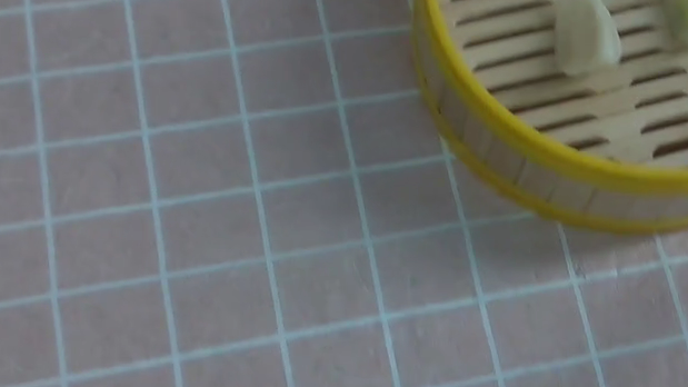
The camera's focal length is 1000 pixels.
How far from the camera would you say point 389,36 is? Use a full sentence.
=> Seen from the camera, point 389,36 lies at a depth of 54.5cm.
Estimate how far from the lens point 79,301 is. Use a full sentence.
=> Looking through the camera, point 79,301 is about 48.4cm away.
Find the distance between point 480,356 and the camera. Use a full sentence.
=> Point 480,356 sits 47.4cm from the camera.
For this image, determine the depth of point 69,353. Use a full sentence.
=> The image puts point 69,353 at a depth of 47.4cm.
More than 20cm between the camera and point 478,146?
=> Yes.
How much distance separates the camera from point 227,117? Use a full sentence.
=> From the lens, point 227,117 is about 52.4cm away.
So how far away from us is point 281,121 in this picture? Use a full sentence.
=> Point 281,121 lies at roughly 52.4cm from the camera.
